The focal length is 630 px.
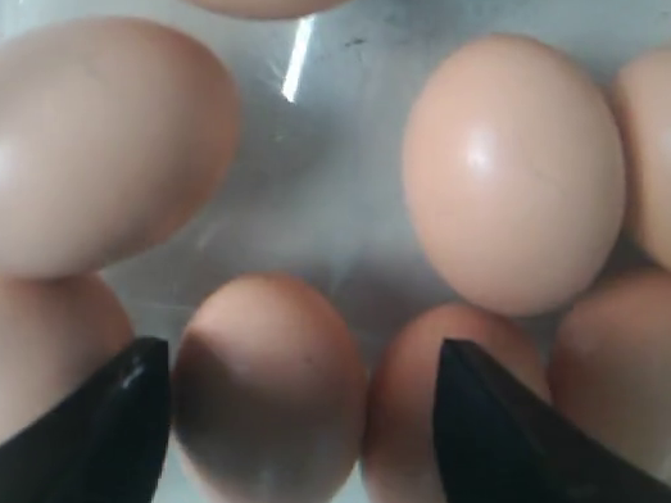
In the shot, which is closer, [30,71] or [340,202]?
[30,71]

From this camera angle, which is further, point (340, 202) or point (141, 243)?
point (340, 202)

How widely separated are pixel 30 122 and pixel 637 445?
12.3cm

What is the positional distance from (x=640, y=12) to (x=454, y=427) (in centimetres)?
10.3

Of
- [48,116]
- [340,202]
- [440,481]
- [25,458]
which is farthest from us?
[340,202]

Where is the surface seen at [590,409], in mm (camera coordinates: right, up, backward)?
(50, -31, -129)

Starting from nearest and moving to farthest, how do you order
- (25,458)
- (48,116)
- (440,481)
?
1. (25,458)
2. (48,116)
3. (440,481)

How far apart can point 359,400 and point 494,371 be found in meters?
0.032

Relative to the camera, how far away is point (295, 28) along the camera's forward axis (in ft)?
0.472

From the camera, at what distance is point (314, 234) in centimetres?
16.3

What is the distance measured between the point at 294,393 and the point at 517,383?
3.9cm

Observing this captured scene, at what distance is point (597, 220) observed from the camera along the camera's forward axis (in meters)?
0.113

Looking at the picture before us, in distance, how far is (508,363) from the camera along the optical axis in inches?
4.87

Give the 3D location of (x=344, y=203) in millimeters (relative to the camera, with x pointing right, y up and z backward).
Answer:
(2, 12, -161)

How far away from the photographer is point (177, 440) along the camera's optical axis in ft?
0.405

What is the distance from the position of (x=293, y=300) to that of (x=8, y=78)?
0.064m

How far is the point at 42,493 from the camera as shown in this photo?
68 mm

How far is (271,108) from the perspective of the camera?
0.492ft

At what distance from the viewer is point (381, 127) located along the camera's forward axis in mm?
154

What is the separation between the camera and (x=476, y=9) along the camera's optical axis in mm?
144

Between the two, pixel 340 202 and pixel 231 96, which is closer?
pixel 231 96

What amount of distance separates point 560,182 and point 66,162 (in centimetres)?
8.2

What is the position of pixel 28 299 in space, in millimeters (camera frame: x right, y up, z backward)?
(-56, -9, -116)
